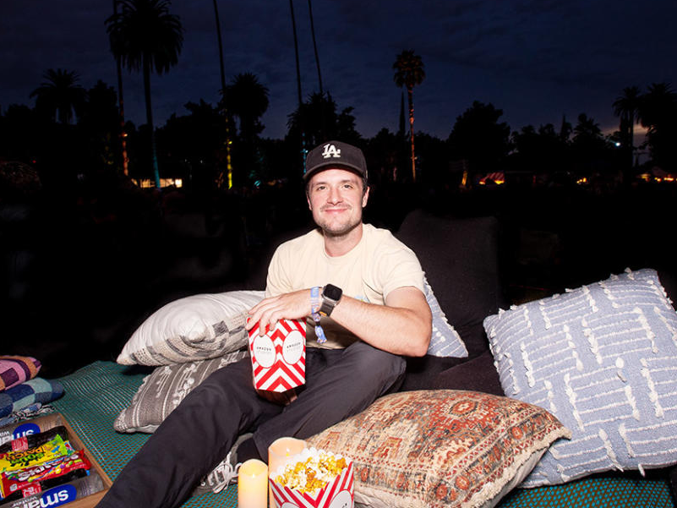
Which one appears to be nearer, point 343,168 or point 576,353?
point 576,353

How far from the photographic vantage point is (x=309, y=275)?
2340 mm

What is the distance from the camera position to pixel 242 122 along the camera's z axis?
44614 mm

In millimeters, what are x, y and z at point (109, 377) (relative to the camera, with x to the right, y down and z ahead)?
(-1616, 871, 3290)

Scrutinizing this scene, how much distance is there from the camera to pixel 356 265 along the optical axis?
2239 mm

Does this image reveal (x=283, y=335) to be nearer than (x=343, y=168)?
Yes

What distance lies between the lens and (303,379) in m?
1.75

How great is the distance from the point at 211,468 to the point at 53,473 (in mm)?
599

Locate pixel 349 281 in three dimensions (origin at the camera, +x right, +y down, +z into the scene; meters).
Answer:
(0.05, 0.13, 2.23)

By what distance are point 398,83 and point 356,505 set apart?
41.3 m

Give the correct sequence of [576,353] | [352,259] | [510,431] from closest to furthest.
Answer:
[510,431]
[576,353]
[352,259]

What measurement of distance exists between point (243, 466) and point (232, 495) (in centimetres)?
30

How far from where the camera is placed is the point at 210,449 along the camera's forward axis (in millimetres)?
1745

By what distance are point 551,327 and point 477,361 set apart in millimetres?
461

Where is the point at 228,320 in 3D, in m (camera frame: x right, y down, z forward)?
(-0.60, 0.36, 2.54)

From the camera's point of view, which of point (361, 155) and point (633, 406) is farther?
point (361, 155)

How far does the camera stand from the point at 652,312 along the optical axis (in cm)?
179

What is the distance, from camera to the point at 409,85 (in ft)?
129

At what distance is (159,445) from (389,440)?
812 millimetres

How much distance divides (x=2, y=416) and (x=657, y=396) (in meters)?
3.07

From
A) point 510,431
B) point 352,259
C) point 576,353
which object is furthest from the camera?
point 352,259

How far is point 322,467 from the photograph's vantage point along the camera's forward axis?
141cm

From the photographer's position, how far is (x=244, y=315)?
259 centimetres
